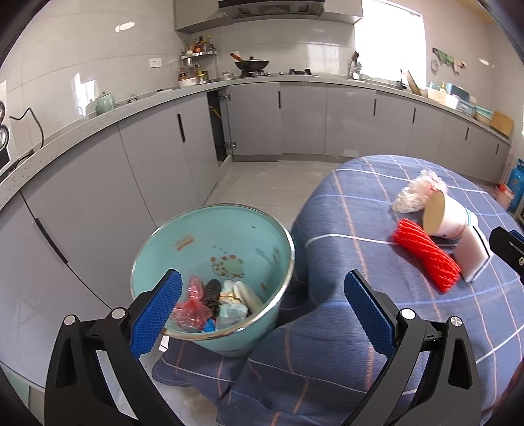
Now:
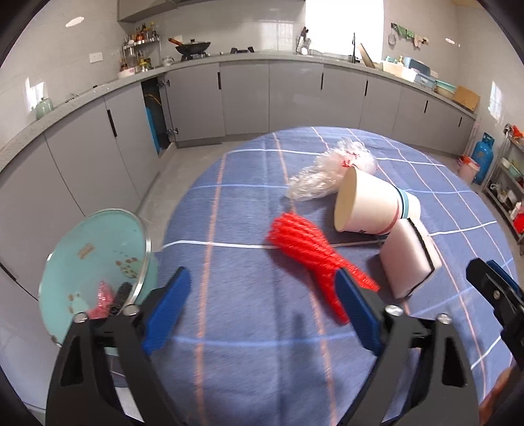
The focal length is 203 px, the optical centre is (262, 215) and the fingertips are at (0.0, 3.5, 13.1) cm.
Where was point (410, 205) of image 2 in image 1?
[472, 219]
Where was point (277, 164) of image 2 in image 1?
[376, 183]
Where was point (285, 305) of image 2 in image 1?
[411, 280]
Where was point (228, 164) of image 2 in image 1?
[340, 180]
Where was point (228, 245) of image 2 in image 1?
[366, 239]
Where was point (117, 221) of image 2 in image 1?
[230, 216]
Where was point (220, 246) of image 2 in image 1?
[361, 240]
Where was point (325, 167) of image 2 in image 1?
[417, 189]
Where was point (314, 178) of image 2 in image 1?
[413, 196]
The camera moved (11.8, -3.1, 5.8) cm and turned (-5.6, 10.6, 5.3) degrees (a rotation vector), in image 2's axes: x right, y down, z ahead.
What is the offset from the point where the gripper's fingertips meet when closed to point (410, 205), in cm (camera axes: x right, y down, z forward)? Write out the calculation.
Same point in image 1: (472, 219)
Lens distortion: too large to triangulate
Depth by eye ≈ 16.8 cm
Right of the camera ≈ 15.2 cm
Down from the camera ≈ -1.0 cm
From the fingertips = (right, down, depth) − fingertips = (15.2, -1.0, 16.8) − (0.0, 3.5, 13.1) = (15.2, -4.5, 3.7) cm
Would the fingertips close on that exact spot? no
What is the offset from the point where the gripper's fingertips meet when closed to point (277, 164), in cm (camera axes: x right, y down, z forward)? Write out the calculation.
Same point in image 1: (376, 183)
Lens distortion: too large to triangulate
Depth by eye ≈ 29.2 cm
Right of the camera ≈ 2.2 cm
Down from the camera ≈ -7.6 cm
From the fingertips = (right, down, depth) − fingertips = (2.2, -7.6, 29.2) − (0.0, 3.5, 13.1) = (2.2, -11.1, 16.1) cm
Would the fingertips close on that exact spot? no
